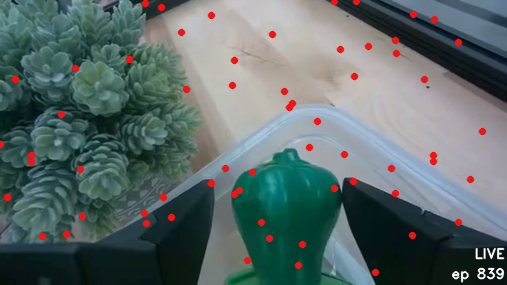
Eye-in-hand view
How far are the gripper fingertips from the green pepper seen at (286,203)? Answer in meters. 0.017 meters
